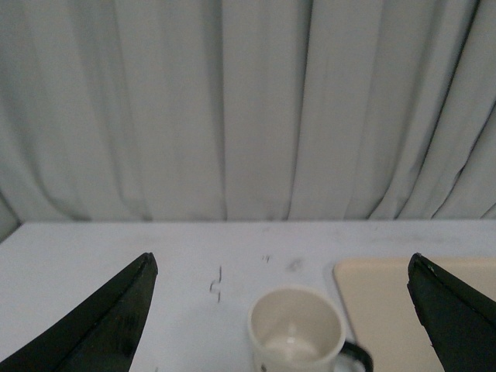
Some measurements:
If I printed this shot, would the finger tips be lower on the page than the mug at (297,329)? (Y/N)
N.
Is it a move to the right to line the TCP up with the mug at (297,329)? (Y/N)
Y.
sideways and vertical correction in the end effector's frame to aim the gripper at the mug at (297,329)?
Move 0.053 m to the right and 0.270 m down.
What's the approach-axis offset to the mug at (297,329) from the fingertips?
Close to 0.166 m.
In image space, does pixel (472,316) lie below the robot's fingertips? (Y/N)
Y.
